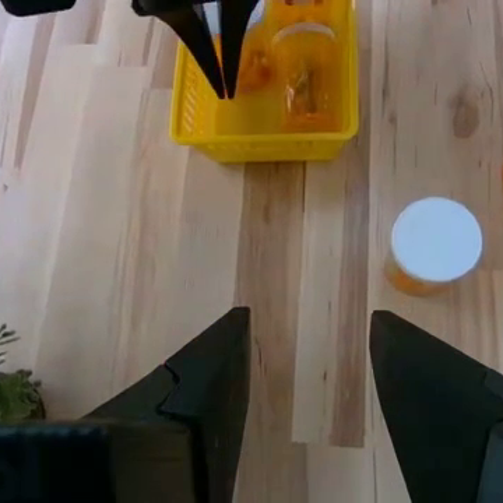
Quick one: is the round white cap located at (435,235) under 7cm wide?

yes

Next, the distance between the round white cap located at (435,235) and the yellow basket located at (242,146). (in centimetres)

Roughly 12.7cm.

